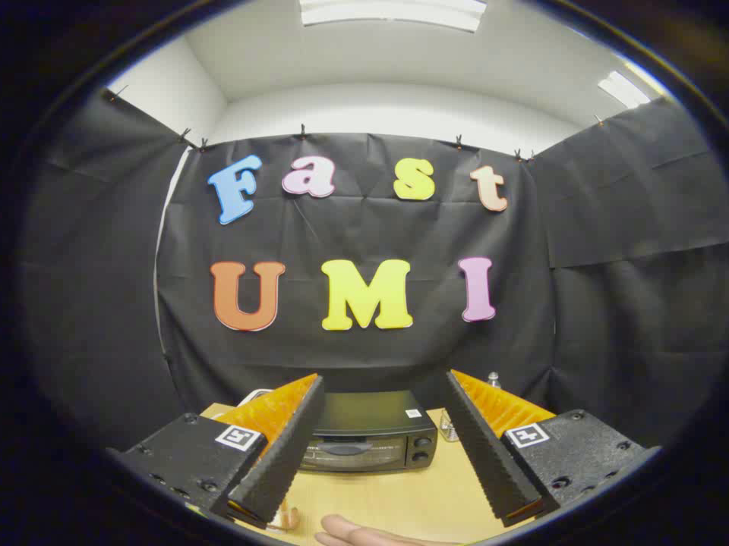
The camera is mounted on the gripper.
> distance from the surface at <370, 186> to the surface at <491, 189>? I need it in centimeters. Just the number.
63.4
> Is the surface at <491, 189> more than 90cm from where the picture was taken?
Yes
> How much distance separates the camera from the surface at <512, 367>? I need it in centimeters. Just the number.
88.9
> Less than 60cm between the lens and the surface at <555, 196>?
No
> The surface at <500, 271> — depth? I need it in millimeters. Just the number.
988
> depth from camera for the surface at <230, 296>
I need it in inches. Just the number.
35.3
